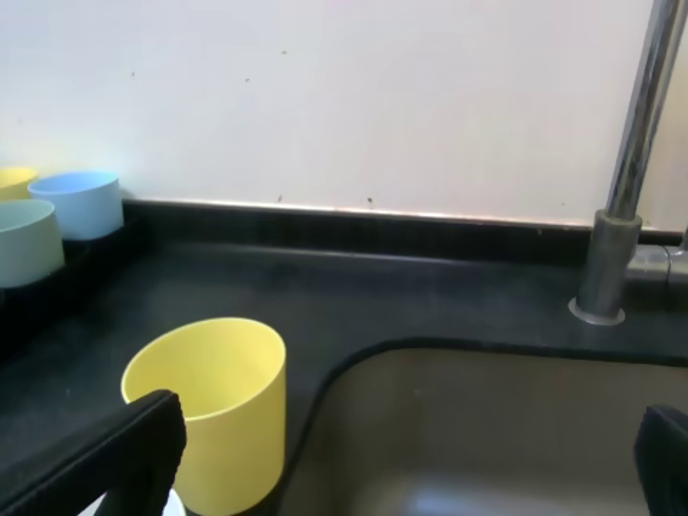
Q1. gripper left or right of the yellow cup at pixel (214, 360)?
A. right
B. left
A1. A.

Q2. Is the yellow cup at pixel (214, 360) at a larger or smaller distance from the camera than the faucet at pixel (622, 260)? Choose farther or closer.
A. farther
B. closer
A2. B.

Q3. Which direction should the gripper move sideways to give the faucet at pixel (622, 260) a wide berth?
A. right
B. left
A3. B.

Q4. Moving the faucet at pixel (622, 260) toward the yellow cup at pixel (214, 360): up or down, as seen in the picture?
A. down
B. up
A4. A.

